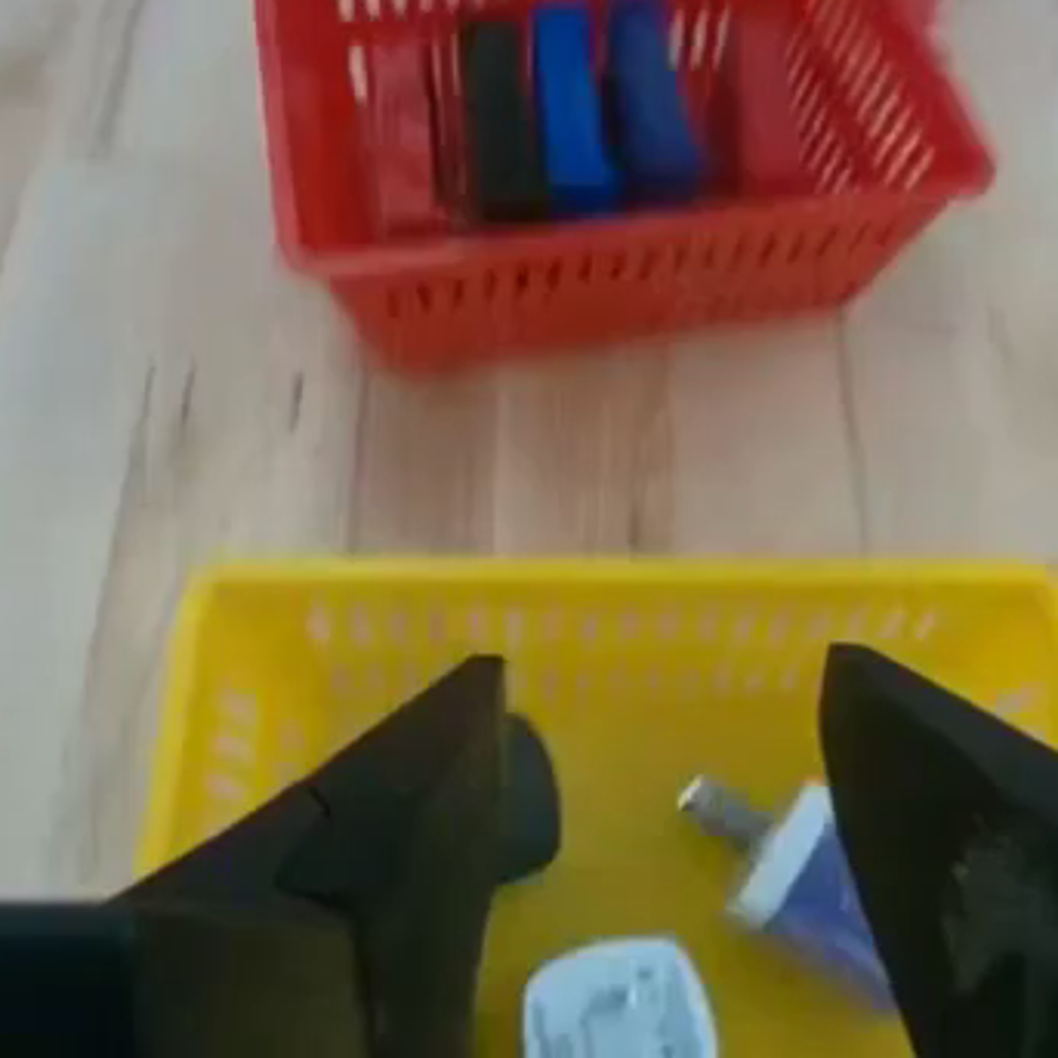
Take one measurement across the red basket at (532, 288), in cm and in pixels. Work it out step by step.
True span: about 15.2 cm
Opposite edges: (272, 158), (988, 158)
Span in pixels = 988 - 272 = 716 px
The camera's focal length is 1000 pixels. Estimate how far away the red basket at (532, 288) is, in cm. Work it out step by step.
Distance = focal length * true span / span in pixels = 1000 * 15.2 / 716 = 21.2 cm
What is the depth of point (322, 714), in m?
0.199
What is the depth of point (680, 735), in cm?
21.4
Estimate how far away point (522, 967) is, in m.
0.192
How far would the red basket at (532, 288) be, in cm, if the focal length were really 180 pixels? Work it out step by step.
Distance = focal length * true span / span in pixels = 180 * 15.2 / 716 = 3.8 cm
